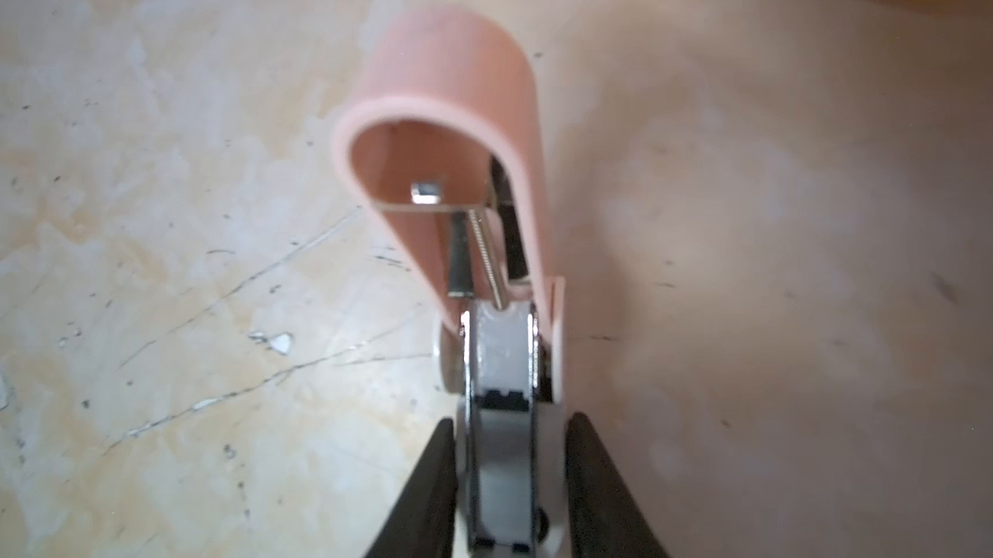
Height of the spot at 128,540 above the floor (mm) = 0
